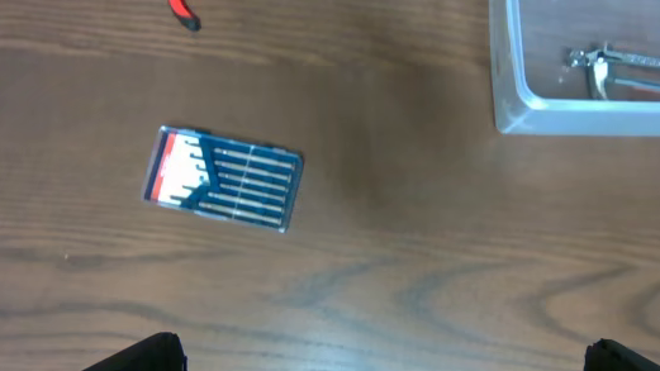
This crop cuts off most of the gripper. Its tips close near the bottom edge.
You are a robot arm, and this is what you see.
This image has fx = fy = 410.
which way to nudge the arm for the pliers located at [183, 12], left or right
left
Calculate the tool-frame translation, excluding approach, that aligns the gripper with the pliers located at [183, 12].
19.5 cm left, then 7.3 cm up
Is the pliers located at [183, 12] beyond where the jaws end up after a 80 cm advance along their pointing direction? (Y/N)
N
